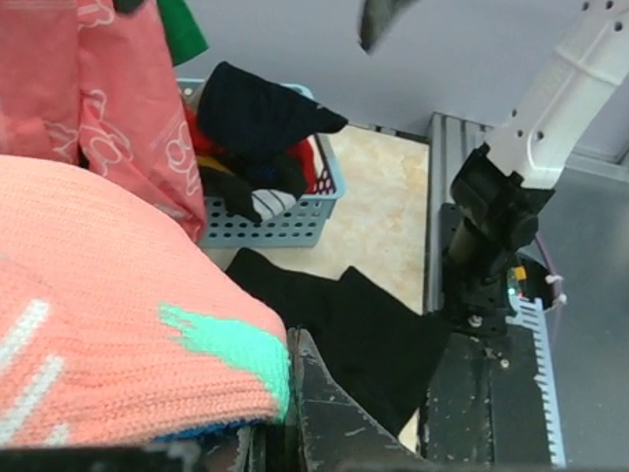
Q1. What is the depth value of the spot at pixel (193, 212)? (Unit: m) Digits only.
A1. 0.529

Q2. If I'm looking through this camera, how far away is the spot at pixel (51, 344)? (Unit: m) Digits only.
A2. 0.068

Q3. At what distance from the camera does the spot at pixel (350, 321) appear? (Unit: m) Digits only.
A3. 0.590

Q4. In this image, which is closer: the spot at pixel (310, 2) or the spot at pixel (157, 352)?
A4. spot at pixel (157, 352)

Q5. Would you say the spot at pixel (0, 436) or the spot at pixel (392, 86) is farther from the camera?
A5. spot at pixel (392, 86)

